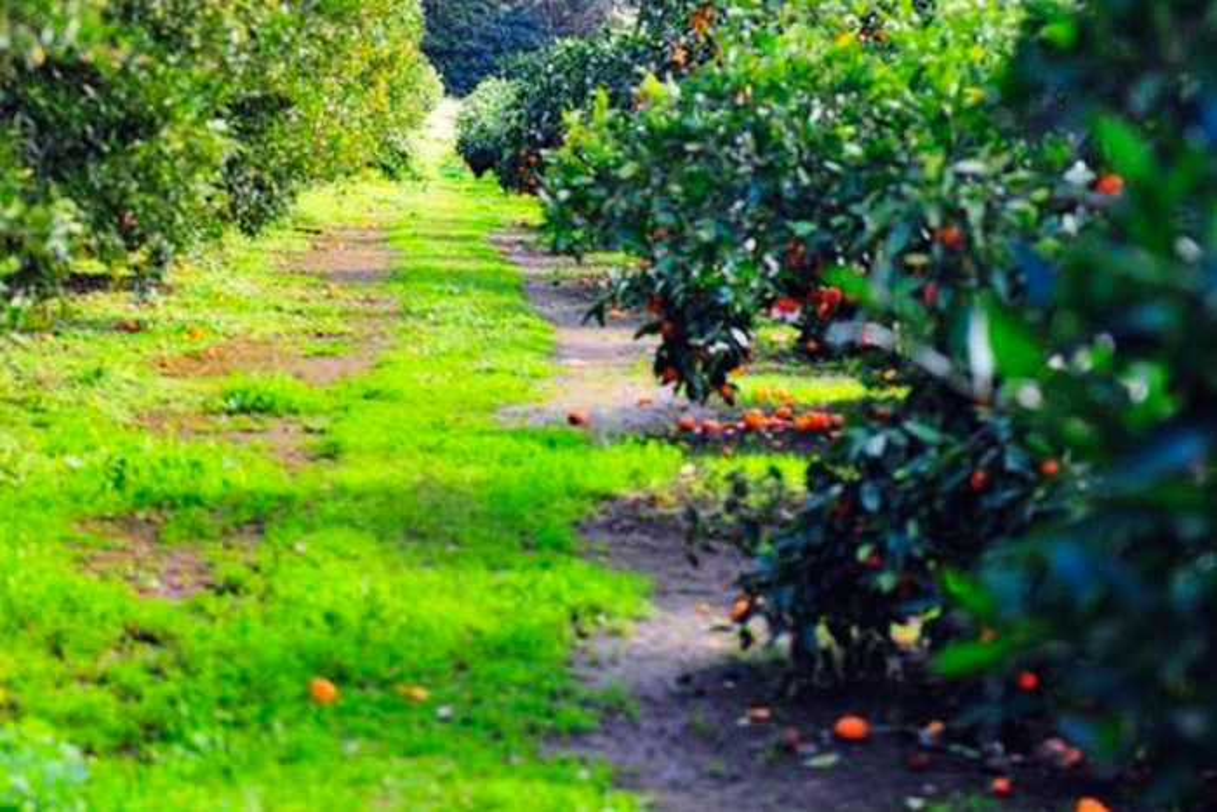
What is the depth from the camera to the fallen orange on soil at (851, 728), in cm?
1279.7
